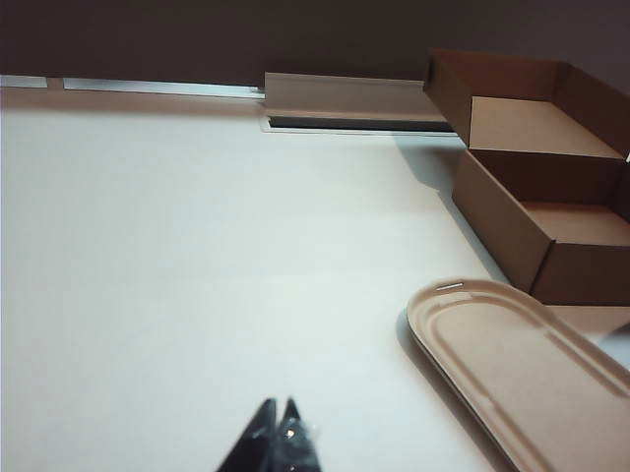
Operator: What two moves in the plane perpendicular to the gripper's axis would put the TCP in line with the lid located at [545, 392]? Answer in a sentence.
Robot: The gripper should go 15.4cm to the right and 15.4cm down.
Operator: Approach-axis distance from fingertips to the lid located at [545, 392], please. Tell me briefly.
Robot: 14.6cm more.
